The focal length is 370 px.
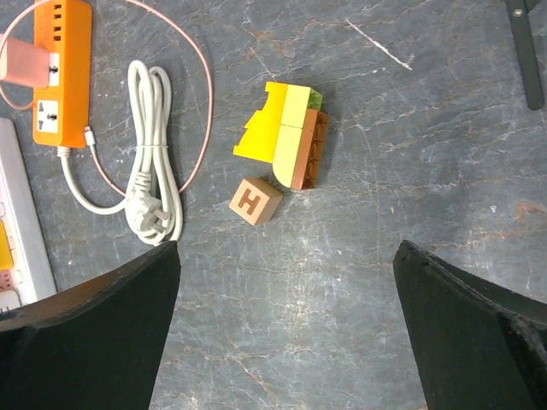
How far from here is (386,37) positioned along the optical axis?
28.7 cm

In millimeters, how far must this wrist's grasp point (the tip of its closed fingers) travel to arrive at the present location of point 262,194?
162

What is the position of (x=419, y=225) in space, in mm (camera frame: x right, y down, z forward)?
(116, 17, 287)

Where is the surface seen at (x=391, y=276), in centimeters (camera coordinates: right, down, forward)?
(9.7, 5.9, 29.9)

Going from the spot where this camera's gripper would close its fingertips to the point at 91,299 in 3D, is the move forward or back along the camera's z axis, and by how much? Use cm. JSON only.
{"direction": "back", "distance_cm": 6.0}

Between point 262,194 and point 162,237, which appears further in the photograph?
point 162,237

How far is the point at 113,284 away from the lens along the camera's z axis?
100 mm

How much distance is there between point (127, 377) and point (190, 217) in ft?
0.924

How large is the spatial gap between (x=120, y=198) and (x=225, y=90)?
174 mm

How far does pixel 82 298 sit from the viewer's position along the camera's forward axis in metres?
0.090

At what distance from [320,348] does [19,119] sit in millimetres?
459

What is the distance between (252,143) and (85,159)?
0.236 metres

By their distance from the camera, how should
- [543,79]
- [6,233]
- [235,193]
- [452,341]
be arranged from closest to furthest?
[452,341] → [543,79] → [235,193] → [6,233]

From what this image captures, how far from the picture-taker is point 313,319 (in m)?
0.331

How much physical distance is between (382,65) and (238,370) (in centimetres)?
31.2

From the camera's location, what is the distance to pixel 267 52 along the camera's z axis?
33.0 centimetres

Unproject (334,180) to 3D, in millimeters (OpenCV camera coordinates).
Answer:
(52, -21, 313)

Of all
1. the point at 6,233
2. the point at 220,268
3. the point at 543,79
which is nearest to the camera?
the point at 543,79

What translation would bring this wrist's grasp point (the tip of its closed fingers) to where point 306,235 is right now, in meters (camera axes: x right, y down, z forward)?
(0.024, 0.010, 0.178)

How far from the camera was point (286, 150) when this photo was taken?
0.966 ft

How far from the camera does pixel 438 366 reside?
0.104 m

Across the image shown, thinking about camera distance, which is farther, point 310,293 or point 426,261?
point 310,293

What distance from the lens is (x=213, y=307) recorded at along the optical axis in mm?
376

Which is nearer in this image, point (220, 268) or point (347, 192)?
point (347, 192)

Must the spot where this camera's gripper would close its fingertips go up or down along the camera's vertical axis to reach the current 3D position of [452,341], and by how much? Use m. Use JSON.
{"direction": "down", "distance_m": 0.019}

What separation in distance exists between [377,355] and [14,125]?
1.664 feet

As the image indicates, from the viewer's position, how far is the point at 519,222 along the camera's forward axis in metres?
0.258
